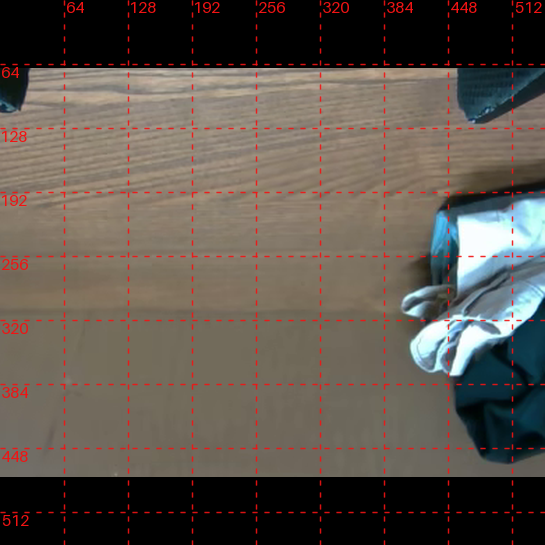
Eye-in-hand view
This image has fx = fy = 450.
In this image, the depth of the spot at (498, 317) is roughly 12.6 inches.
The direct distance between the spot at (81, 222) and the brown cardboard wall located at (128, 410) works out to 10.1 inches.
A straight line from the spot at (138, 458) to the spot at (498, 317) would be 16.7 inches long.
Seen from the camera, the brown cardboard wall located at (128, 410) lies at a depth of 22.3 inches.
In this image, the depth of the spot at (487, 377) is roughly 17.0 inches.
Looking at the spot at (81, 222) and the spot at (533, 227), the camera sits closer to the spot at (533, 227).
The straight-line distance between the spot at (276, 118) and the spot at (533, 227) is 7.8 inches.
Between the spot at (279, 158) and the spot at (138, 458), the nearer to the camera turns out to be the spot at (279, 158).
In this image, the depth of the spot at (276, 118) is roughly 12.6 inches.
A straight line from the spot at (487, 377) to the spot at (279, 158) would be 10.9 inches long.
